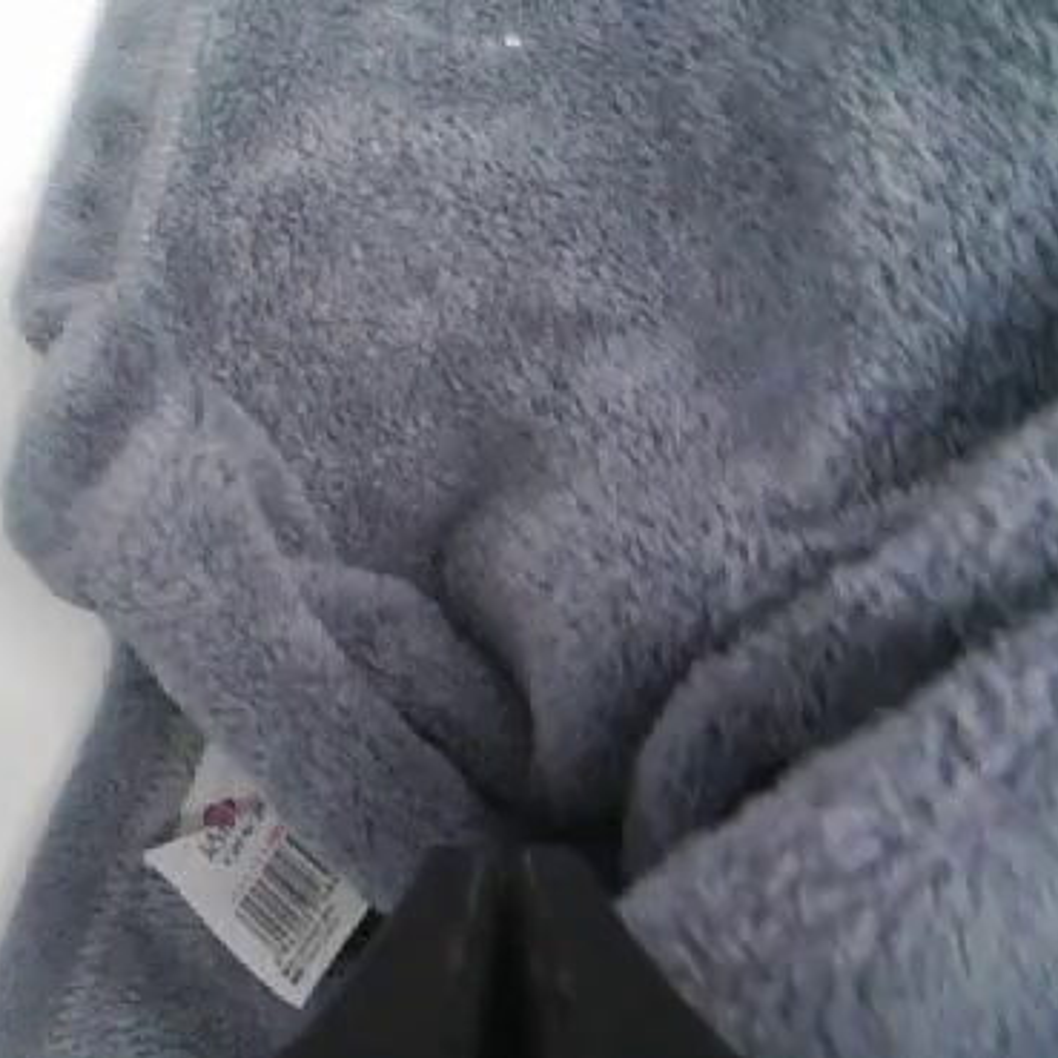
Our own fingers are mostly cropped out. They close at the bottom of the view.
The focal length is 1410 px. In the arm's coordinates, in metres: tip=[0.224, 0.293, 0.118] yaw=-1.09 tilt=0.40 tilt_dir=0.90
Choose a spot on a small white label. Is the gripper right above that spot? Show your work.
Small white label: at (276, 904)
Going straight down, the gripper lands at: (596, 834)
Offset right in the image ≈ -0.051 m
Offset up in the image ≈ -0.012 m
Image right, in the arm's axes = (cos(yaw), sin(yaw)) = (cos(-1.09), sin(-1.09)) = (0.462, -0.887)
Image up, in the arm's axes = (-sin(yaw), cos(yaw)) = (0.887, 0.462)
Move = offset right · image right + offset up · image up = -0.051 · (0.462, -0.887) + (-0.012) · (0.887, 0.462) = (-0.034, 0.040) m
New position = tip + move = (0.224, 0.293) + (-0.034, 0.040) = (0.190, 0.333) m
Distance to move = √((-0.034)² + 0.040²) = 0.052 m
Lined up (within 0.02 m)? 0.052 ≥ 0.02, so no
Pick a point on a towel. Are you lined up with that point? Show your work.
Towel: at (787, 457)
Going straight down, the gripper lands at: (596, 834)
Offset right in the image ≈ 0.026 m
Offset up in the image ≈ 0.055 m
Image right, in the arm's axes = (cos(yaw), sin(yaw)) = (cos(-1.09), sin(-1.09)) = (0.462, -0.887)
Image up, in the arm's axes = (-sin(yaw), cos(yaw)) = (0.887, 0.462)
Move = offset right · image right + offset up · image up = 0.026 · (0.462, -0.887) + 0.055 · (0.887, 0.462) = (0.061, 0.002) m
New position = tip + move = (0.224, 0.293) + (0.061, 0.002) = (0.285, 0.295) m
Distance to move = √(0.061² + 0.002²) = 0.061 m
Lined up (within 0.02 m)? 0.061 ≥ 0.02, so no
